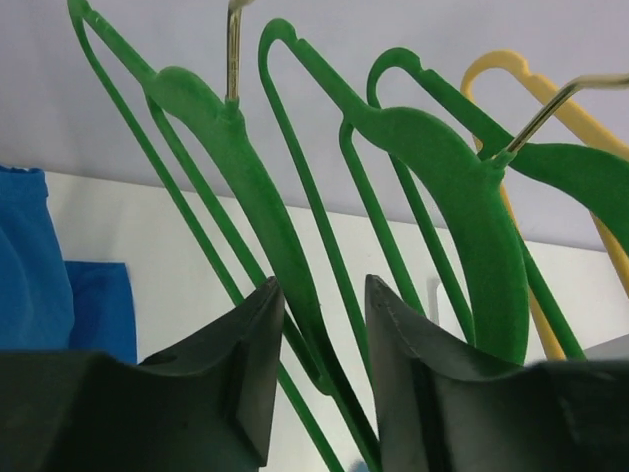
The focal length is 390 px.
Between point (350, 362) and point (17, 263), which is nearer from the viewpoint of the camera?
point (17, 263)

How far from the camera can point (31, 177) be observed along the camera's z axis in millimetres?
347

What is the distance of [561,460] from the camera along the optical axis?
29mm

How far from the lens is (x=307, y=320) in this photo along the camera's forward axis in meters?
0.131

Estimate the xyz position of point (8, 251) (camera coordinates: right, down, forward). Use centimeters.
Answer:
(-25.4, 1.3, 32.5)

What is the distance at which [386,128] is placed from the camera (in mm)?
130

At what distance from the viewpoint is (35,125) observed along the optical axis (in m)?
0.548

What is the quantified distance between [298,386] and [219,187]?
0.336 meters

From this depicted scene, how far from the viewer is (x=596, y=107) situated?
1.538 feet

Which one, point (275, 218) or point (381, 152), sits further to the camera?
point (381, 152)

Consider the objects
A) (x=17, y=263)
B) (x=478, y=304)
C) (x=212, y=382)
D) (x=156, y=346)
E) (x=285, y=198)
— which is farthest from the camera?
(x=285, y=198)

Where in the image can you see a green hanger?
(211, 135)

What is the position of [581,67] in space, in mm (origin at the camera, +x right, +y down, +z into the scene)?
(295, -187, 422)

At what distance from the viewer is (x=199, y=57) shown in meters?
0.445

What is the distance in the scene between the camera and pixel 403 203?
65.7 cm

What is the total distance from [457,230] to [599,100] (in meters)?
0.484

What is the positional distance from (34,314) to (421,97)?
0.462 meters

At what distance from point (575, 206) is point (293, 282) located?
0.672 m
